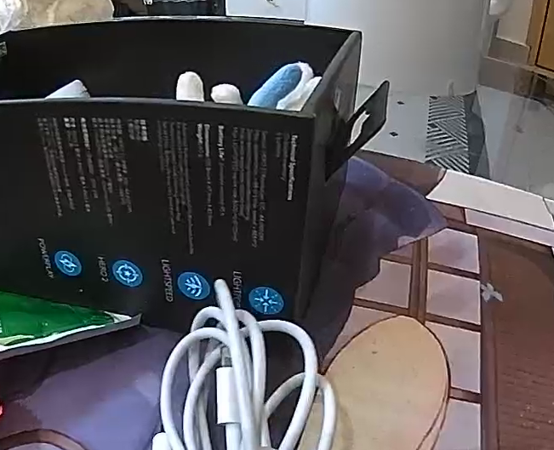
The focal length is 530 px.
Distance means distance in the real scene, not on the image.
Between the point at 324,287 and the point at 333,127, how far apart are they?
65 millimetres

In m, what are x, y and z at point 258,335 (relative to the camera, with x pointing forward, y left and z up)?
(0.131, 0.005, -0.028)

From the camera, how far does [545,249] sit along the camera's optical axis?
22.3 cm

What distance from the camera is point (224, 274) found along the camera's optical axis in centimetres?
14.7

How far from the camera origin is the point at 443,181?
263mm

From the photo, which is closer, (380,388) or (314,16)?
(380,388)

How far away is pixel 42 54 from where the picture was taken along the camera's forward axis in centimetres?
24.1

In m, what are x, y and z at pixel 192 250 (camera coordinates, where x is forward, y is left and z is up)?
(0.145, 0.023, -0.007)

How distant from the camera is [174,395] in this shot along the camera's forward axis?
0.132 m

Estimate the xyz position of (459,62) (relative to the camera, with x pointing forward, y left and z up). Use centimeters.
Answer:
(37.0, -13.6, 13.0)

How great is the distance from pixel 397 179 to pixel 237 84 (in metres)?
0.090

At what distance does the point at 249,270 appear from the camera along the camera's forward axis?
0.472ft

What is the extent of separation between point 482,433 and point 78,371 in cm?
12.8

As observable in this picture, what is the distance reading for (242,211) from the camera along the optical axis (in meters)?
0.135

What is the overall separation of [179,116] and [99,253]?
0.177ft

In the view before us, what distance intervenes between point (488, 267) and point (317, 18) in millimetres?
262

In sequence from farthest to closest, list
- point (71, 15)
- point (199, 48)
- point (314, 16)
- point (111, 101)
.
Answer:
point (71, 15)
point (314, 16)
point (199, 48)
point (111, 101)

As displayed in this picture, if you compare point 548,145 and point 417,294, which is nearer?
point 417,294

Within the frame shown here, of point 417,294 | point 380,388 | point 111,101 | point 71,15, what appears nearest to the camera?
point 111,101

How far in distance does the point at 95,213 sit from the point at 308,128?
0.217 feet

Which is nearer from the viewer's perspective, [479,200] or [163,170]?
[163,170]

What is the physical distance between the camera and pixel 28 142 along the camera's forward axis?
13.6 centimetres

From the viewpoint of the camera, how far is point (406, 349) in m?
0.168
